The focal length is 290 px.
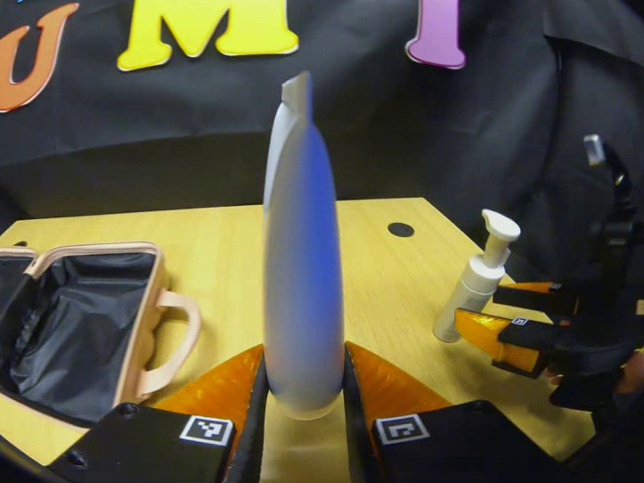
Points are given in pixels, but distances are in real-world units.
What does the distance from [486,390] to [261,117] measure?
1.850 ft

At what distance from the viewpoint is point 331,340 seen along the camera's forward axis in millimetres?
101

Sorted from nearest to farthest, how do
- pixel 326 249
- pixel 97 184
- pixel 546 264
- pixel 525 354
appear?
pixel 326 249, pixel 525 354, pixel 97 184, pixel 546 264

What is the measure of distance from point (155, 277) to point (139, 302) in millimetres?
61

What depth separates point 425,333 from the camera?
0.32 metres

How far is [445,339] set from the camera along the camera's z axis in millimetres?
301

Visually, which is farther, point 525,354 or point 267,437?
point 267,437

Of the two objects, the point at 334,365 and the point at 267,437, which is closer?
the point at 334,365

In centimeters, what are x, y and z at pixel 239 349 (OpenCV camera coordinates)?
(-9.0, 13.8, 28.3)

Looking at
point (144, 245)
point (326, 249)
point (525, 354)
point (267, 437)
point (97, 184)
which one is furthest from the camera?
point (97, 184)

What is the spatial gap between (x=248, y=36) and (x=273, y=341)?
50.4 centimetres

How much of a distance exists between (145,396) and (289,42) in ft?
1.92

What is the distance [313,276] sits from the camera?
96 mm

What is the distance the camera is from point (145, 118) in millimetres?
384

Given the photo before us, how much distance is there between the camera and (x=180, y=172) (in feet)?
1.54

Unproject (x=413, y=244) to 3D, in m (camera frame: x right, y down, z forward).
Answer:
(0.159, 0.008, 0.473)

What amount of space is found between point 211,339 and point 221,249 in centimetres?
19.0

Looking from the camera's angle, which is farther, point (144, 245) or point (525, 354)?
point (144, 245)

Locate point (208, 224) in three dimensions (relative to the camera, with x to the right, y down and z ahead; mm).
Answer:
(-210, -35, 493)

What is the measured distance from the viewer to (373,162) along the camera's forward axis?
1.783 feet

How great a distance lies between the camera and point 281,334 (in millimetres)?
99

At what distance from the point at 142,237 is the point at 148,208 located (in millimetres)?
98

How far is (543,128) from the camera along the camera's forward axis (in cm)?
52.7
